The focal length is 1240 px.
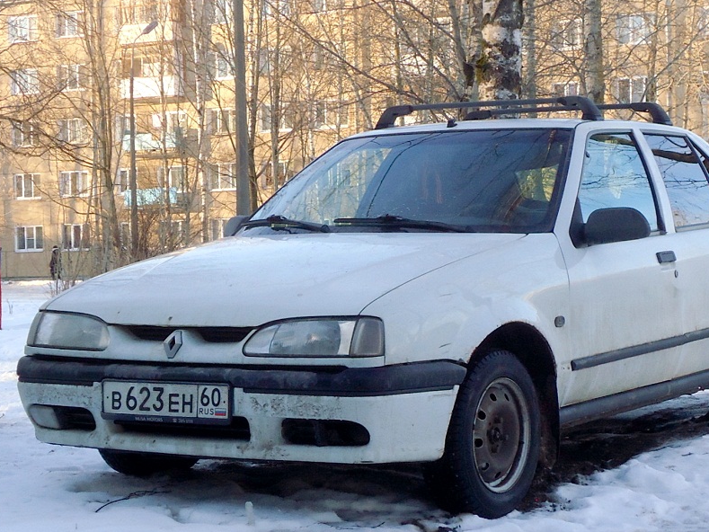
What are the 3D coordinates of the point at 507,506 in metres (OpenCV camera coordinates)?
(0.57, 0.89, 4.58)

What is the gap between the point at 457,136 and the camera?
229 inches

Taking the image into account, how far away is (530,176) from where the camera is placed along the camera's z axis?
5.41 m

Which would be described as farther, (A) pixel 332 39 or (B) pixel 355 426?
(A) pixel 332 39

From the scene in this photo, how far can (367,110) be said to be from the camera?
88.8 ft

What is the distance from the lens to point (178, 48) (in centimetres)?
4286

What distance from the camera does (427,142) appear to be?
5846 millimetres

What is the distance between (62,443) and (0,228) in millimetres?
58611

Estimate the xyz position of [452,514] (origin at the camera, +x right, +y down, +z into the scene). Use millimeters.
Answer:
(357, 906, 4522)

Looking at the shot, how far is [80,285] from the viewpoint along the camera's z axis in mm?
5141

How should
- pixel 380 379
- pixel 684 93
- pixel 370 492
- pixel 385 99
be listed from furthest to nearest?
pixel 684 93 > pixel 385 99 > pixel 370 492 > pixel 380 379

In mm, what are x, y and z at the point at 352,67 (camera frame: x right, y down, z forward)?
(-26, -2927, 18263)

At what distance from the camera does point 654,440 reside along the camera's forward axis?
20.3ft

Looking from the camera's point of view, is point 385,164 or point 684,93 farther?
point 684,93

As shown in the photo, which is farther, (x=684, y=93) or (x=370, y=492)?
(x=684, y=93)

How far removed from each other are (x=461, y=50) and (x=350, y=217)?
43.4 ft

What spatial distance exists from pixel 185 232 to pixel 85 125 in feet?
63.7

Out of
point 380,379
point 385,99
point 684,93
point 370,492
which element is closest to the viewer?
point 380,379

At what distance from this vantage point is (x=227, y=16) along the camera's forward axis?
38650 millimetres

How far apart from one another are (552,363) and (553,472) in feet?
2.38

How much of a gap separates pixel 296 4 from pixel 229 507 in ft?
89.7

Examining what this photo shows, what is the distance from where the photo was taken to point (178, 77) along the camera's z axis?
1736 inches

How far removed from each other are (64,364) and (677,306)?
112 inches
